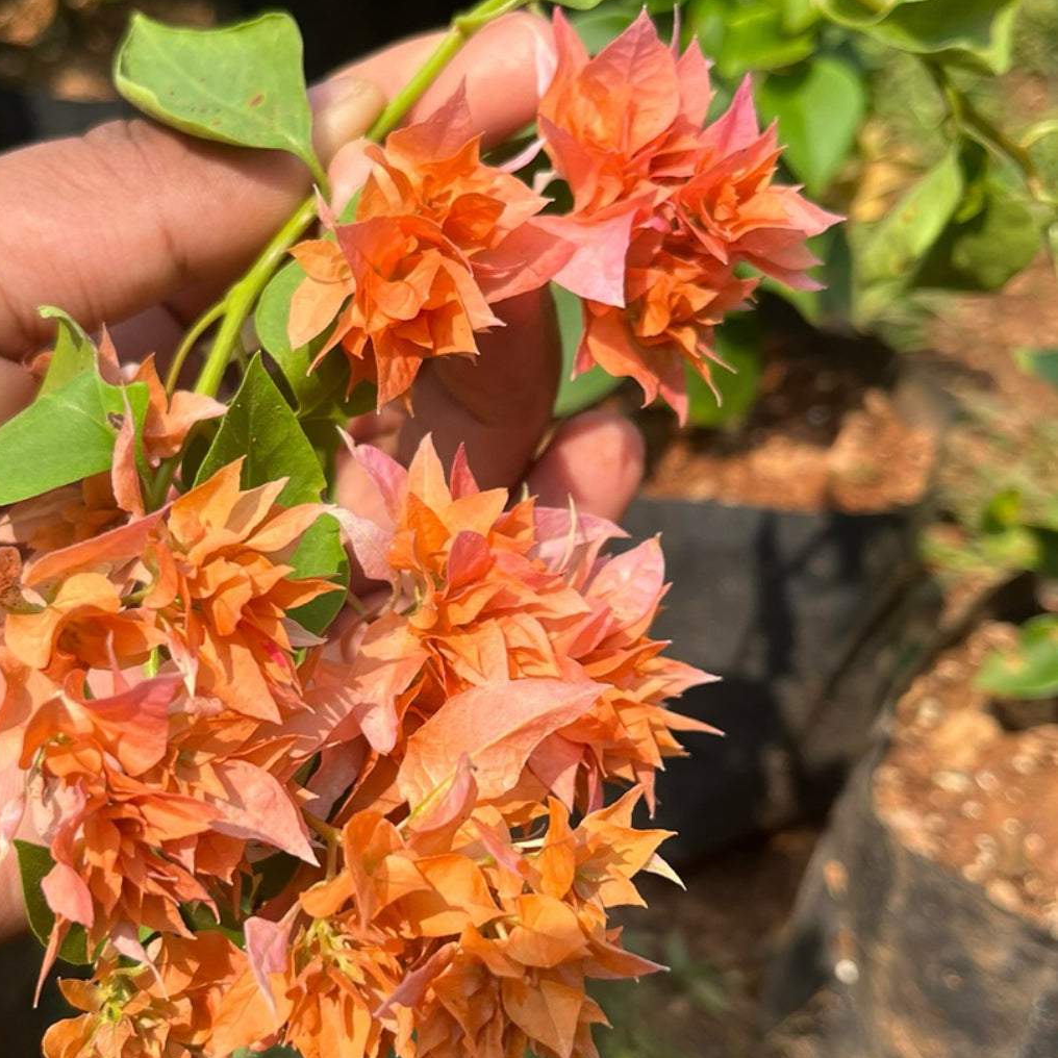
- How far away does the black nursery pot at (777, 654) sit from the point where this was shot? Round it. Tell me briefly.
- Looks like 22 in.
